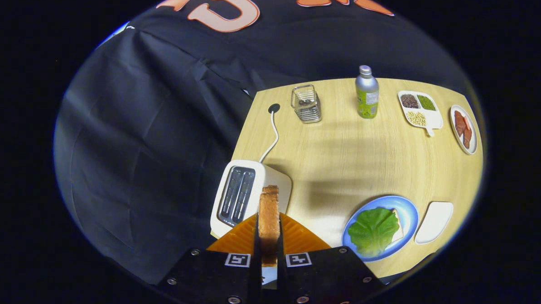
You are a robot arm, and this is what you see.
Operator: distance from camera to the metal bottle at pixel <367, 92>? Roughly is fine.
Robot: Around 28cm.
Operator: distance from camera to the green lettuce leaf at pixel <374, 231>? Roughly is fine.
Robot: Around 23cm.
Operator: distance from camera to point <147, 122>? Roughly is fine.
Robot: Around 57cm.
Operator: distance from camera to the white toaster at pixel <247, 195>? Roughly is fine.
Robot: Around 29cm.
